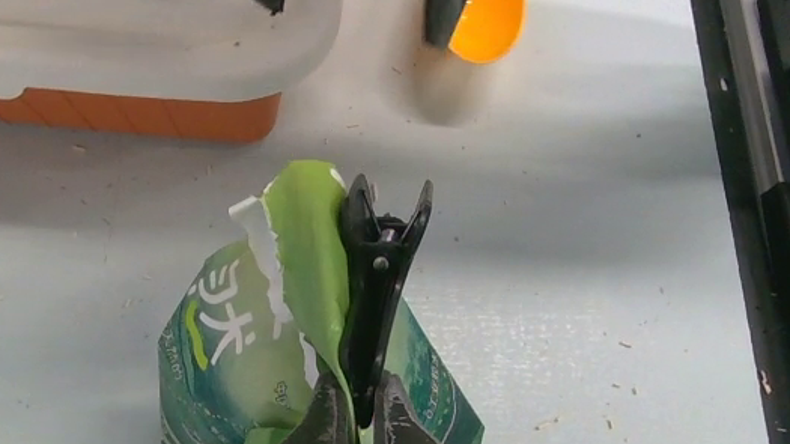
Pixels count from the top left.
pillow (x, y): Pillow not found
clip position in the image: column 373, row 264
